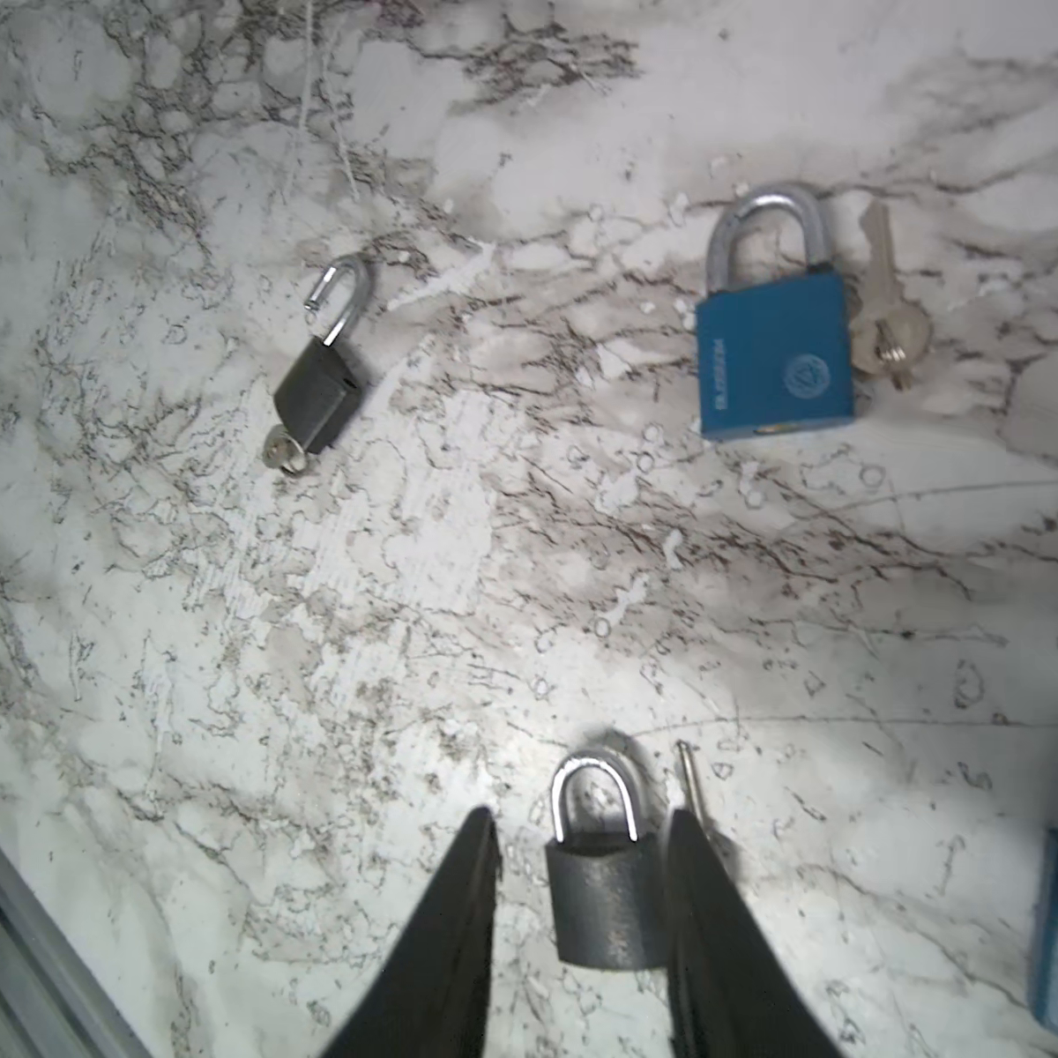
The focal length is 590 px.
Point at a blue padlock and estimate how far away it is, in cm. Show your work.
Location: (772, 328)
Edges: (760, 188), (778, 432)
Apparent size = √((778 - 760)² + (432 - 188)²) = 245 px
Real size ≈ 6.5 cm
Depth = focal length × real size / apparent size = 590 × 6.5 / 245 = 15.7 cm
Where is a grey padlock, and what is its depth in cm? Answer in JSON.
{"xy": [602, 868], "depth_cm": 15.5}
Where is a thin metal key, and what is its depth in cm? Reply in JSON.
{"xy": [890, 324], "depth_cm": 14.8}
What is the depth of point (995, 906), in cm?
13.1
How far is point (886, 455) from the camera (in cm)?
14.8
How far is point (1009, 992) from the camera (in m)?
0.13
